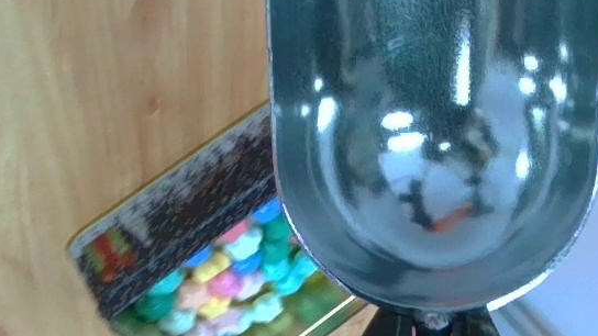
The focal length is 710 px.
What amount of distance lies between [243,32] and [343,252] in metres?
0.263

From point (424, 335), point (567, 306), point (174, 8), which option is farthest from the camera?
point (567, 306)

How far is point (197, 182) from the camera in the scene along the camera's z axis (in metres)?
0.384

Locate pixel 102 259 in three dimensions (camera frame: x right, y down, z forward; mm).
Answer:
(-96, 47, 378)

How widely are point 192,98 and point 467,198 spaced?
0.277 m

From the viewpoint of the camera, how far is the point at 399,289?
0.110 m

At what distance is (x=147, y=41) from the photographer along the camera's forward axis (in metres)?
0.337

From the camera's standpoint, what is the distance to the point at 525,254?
10.8 centimetres

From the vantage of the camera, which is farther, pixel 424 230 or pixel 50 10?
pixel 50 10

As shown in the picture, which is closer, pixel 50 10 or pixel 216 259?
pixel 50 10

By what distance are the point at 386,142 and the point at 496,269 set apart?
2.7cm

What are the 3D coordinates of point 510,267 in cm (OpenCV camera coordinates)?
(3.3, 1.6, 10.8)

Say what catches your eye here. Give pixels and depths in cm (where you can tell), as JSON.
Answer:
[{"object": "empty scoop", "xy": [434, 43]}, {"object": "metal tin", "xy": [172, 194], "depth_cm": 38.5}]

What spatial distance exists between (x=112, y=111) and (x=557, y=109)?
27.7cm

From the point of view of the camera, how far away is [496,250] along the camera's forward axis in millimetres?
109

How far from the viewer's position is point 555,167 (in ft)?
0.353

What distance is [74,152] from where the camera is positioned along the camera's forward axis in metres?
0.357

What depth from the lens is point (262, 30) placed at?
366mm
